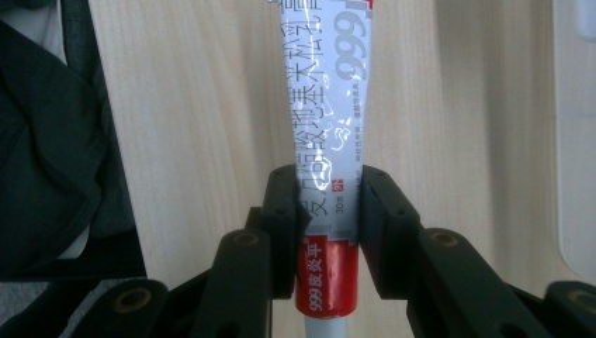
camera depth of pixel (309, 34) (centimetres):
7
real distance pixel (495, 318) to pixel (104, 180) (centimetres):
27
pixel (495, 318) distance from viewpoint (centimetres):
5
distance from camera to pixel (104, 180) (centimetres):
24
camera-to-pixel (31, 51) distance (centimetres):
21
3D distance between pixel (307, 86) and pixel (31, 51) (centimetres):
24
pixel (218, 95) depth from viewpoint (centimetres):
14
pixel (309, 34)–pixel (218, 95) distance (centimetres):
8
